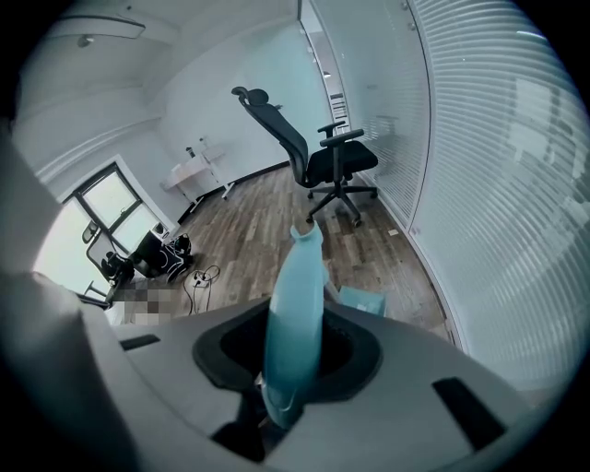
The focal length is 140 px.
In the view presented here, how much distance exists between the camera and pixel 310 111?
1.88 meters

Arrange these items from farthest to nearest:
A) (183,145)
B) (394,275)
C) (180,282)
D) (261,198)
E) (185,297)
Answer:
(183,145) → (261,198) → (180,282) → (185,297) → (394,275)

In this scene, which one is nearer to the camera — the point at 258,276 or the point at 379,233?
the point at 379,233

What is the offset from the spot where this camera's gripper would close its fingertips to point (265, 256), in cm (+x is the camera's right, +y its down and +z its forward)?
(-24.9, 15.6, 101.2)

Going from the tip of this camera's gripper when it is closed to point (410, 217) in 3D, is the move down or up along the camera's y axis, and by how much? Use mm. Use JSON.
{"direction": "up", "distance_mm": 143}

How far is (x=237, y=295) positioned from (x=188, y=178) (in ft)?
10.40

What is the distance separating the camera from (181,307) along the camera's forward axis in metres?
0.95

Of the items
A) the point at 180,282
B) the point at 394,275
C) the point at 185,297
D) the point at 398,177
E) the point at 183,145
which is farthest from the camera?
the point at 183,145

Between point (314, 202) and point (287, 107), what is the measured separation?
1816 mm

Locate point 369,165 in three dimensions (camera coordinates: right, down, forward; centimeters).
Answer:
(46.6, -42.0, 77.6)

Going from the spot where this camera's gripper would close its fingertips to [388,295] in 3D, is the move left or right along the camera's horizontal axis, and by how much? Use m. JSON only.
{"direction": "right", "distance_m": 0.490}

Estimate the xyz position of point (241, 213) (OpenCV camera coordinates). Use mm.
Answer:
(-729, -243, 1792)

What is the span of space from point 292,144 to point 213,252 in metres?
1.33

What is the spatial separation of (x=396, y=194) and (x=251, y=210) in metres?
1.60

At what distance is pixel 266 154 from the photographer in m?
2.46

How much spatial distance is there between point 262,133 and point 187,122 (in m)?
1.52

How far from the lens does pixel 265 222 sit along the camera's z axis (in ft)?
4.79

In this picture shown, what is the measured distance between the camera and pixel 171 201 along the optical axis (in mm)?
2293

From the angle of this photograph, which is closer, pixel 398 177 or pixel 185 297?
pixel 398 177

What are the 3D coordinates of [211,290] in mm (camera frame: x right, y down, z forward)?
(-712, 502, 1012)

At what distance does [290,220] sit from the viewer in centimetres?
134.2

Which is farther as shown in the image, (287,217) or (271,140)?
(271,140)

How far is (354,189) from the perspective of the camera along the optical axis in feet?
3.74

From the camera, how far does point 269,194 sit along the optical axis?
1.91m

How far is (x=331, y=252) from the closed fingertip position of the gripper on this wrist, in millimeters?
866

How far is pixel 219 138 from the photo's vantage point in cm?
214.2

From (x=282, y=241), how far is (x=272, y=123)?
2.860 feet
